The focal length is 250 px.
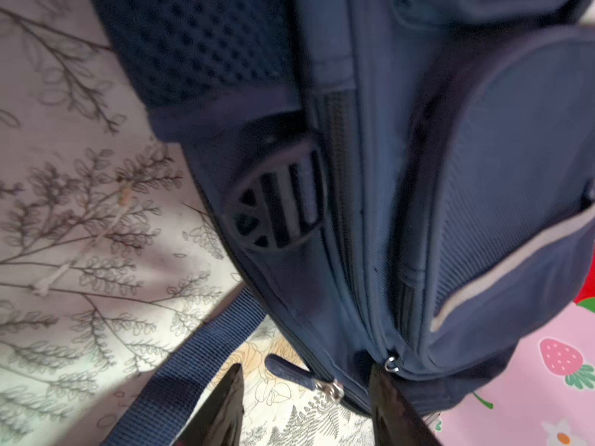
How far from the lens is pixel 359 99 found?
0.063m

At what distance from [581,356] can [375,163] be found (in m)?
0.727

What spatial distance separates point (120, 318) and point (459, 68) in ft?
0.462

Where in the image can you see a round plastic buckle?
[277,208]

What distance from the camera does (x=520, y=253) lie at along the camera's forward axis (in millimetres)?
120

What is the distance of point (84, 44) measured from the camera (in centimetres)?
7.4

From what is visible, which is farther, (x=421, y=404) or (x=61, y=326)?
(x=421, y=404)

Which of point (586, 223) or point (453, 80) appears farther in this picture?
point (586, 223)

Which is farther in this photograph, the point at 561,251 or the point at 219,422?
the point at 561,251

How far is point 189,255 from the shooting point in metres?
0.107

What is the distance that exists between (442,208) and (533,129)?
0.053 meters

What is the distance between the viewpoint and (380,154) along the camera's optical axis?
0.071 meters

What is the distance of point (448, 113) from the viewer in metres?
0.072

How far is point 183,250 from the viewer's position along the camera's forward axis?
10.5cm

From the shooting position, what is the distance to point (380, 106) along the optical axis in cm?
6.6

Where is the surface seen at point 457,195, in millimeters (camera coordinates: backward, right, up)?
(-83, 55, 9)

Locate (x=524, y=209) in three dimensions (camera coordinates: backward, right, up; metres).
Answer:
(-0.111, 0.105, 0.006)

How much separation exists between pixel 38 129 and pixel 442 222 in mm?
122
